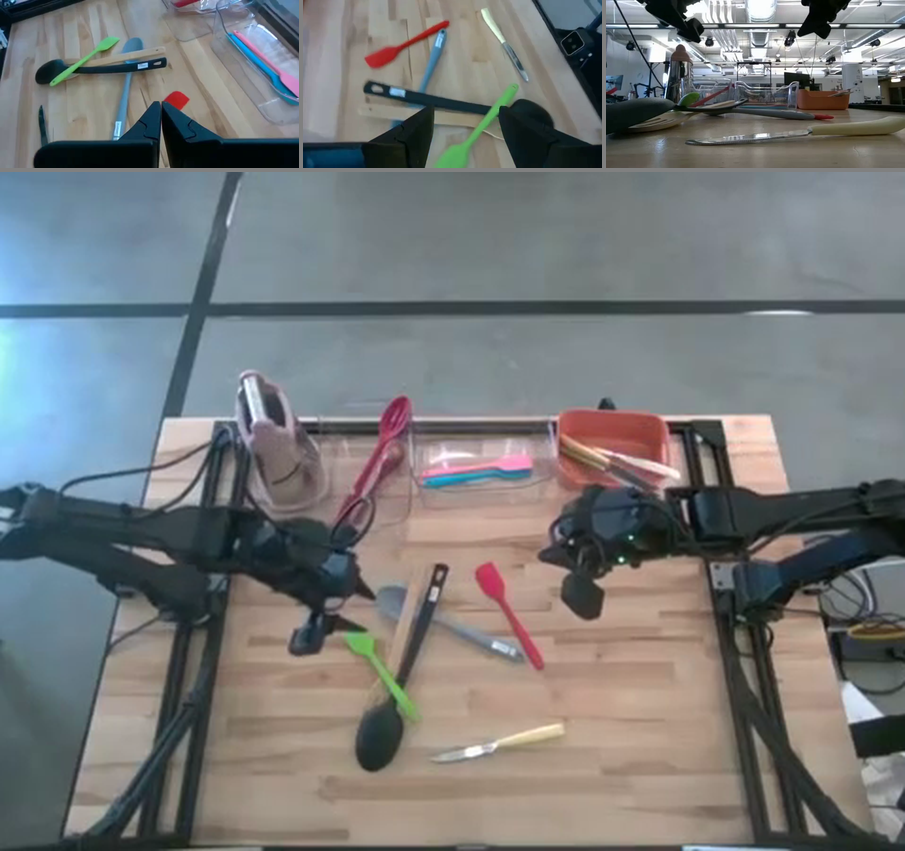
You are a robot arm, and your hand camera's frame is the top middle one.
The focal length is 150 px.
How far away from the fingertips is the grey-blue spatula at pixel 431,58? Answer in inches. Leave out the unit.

8.7

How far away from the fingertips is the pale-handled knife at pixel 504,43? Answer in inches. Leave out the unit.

11.8

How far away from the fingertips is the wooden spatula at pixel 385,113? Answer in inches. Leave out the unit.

7.0

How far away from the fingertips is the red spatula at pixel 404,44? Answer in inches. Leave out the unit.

10.7

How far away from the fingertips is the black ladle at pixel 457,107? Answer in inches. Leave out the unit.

6.2

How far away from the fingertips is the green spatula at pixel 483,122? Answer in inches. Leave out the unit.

6.2

